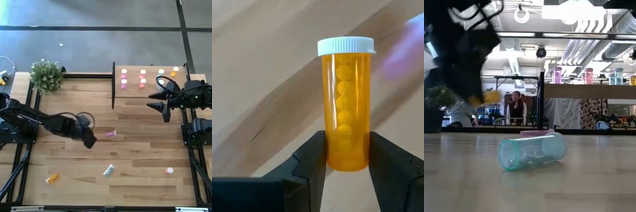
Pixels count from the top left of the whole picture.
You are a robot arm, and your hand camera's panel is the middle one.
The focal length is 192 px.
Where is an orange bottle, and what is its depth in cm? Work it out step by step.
Position in the image: (346, 106)
Edge pixels: (346, 36), (346, 171)
Apparent size = 171 - 36 = 135 px
Physical size ≈ 6.4 cm
Distance = focal length * physical size / apparent size = 192 * 6.4 / 135 = 9.1 cm
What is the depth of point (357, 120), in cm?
9.2
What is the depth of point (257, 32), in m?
0.174
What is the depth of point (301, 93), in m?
0.176
